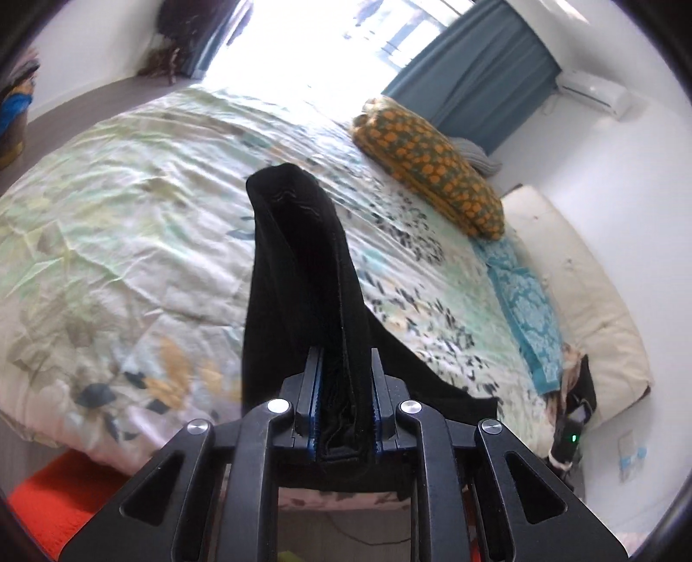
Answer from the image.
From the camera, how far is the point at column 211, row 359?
24.0 centimetres
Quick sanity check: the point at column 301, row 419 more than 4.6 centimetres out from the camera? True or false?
true
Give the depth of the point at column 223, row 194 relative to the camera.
40.8 centimetres
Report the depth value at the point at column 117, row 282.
21.3 centimetres
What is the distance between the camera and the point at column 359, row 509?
25.4 centimetres
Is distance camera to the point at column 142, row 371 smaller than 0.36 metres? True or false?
true
